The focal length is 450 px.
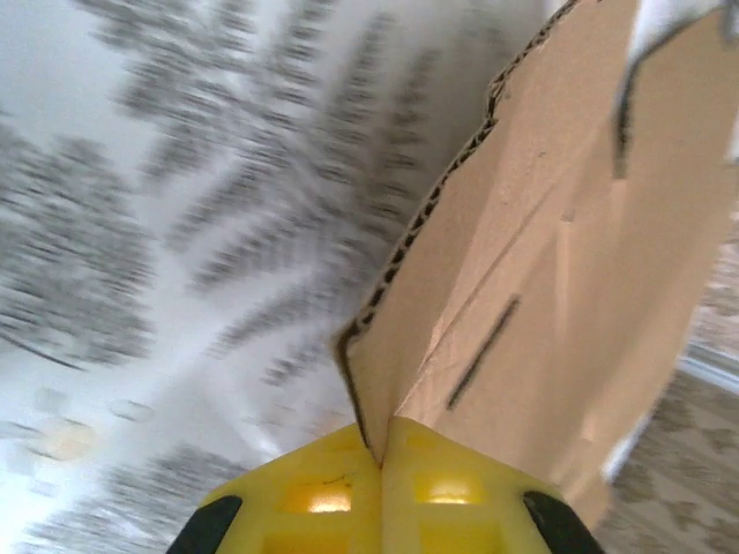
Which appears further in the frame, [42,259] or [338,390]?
[338,390]

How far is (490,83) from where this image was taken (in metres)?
0.147

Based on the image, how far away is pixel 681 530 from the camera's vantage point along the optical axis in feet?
2.118

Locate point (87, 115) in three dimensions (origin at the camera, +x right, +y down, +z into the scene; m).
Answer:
(-0.050, -0.028, 0.077)

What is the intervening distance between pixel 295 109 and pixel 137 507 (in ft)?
0.346

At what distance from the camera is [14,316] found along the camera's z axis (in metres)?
0.080

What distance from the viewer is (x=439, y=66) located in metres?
0.131

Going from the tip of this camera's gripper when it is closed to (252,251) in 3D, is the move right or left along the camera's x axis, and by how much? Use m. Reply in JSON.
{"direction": "left", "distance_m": 0.031}

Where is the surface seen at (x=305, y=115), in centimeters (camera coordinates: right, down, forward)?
(-1.6, -3.8, 10.6)

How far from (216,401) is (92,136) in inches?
2.74

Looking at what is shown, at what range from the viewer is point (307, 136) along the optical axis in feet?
0.356

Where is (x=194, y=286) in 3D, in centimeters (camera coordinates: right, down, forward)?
(-4.1, 0.2, 10.2)

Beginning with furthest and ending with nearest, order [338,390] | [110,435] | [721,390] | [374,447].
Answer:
1. [721,390]
2. [338,390]
3. [110,435]
4. [374,447]

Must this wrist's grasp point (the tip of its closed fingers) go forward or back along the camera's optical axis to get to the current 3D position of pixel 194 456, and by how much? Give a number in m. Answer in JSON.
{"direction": "forward", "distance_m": 0.025}

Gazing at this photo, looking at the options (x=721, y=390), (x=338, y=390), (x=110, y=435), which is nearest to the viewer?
(x=110, y=435)

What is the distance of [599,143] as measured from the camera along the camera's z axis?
8.12 inches

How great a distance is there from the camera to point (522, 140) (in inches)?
6.14

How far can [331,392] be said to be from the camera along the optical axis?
0.149 metres

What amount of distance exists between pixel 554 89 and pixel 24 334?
0.170 metres

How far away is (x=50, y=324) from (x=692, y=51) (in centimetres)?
32.4

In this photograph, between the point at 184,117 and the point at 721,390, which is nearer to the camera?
the point at 184,117

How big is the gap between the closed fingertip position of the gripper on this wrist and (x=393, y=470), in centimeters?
2.4

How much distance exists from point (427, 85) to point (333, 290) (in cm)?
6.6

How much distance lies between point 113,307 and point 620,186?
0.248 metres

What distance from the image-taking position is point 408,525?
0.057 meters

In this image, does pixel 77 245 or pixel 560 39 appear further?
pixel 560 39

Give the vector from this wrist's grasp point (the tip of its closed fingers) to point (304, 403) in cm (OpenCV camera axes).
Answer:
(-2.4, 0.5, 4.7)
